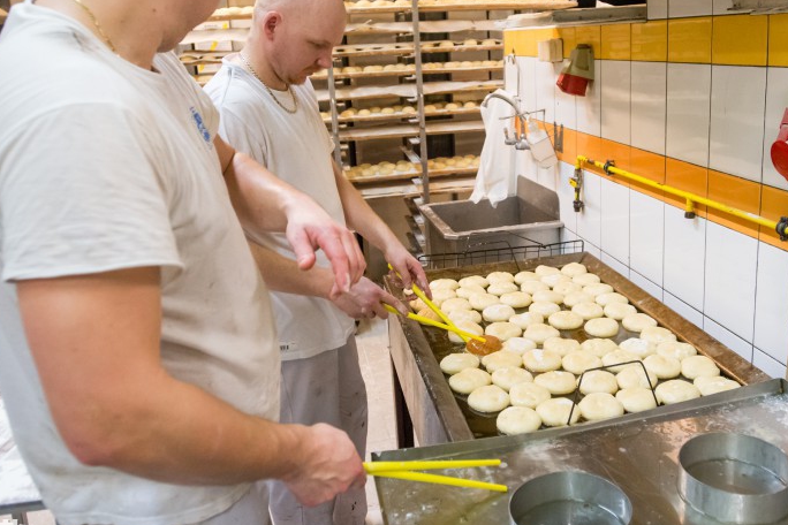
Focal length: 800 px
depth at the gold chain necklace @ 89,14 - 0.944 meters.
straight-line distance the yellow tongs @ 433,479 to the gold chain necklace @ 89,14 - 0.756 meters.
